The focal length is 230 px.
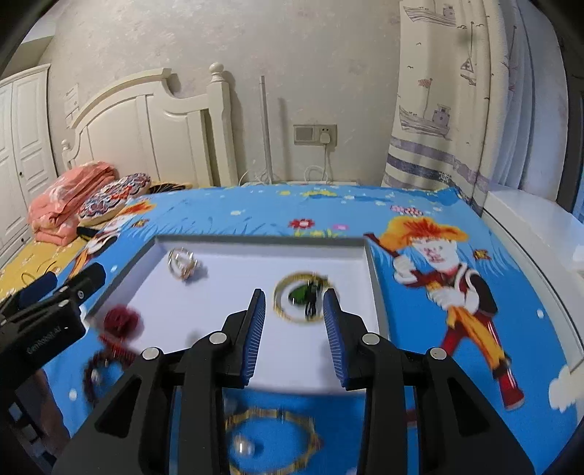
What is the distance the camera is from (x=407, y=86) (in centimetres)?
47.9

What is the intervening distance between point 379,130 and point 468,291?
786 millimetres

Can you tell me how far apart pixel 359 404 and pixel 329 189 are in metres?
0.40

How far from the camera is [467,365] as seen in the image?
0.439 feet

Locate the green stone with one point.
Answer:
(302, 298)

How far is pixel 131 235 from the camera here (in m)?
0.35

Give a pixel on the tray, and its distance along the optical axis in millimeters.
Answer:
(376, 292), 192 millimeters

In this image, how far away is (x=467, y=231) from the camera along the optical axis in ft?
1.01

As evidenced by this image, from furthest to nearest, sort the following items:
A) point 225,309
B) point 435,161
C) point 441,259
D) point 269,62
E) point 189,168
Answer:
point 189,168, point 269,62, point 435,161, point 441,259, point 225,309

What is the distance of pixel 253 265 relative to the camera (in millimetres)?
266

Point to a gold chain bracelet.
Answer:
(272, 439)

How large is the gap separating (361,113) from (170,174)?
36.76 inches

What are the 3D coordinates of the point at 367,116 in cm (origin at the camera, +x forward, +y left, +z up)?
(76.6, -29.5, 49.8)

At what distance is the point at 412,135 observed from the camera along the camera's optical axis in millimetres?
516

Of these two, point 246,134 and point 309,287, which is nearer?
point 309,287

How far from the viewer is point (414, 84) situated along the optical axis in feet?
1.48

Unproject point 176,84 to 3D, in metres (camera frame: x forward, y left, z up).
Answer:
(0.759, 0.552, 0.737)

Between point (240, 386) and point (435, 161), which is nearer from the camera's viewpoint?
point (240, 386)

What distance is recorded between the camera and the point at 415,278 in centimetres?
23.4

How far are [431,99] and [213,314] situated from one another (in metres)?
0.68
